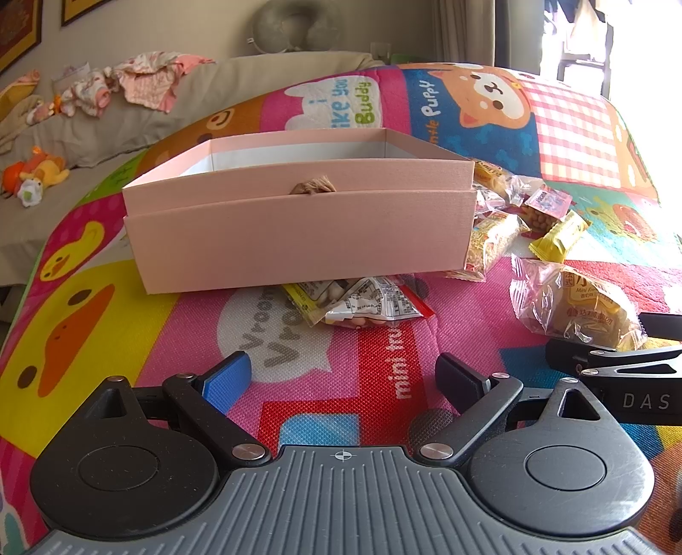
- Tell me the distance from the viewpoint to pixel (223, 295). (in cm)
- Close to 19.7 centimeters.
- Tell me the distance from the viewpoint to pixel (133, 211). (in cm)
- Close to 14.2 centimeters.
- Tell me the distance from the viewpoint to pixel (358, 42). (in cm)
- Close to 96.7 centimeters.
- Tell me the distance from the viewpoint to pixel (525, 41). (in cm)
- Close to 67.5 centimeters.
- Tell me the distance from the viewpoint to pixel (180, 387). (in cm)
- Close to 8.6 centimeters.
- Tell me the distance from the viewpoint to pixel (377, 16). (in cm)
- Close to 89.9 centimeters.
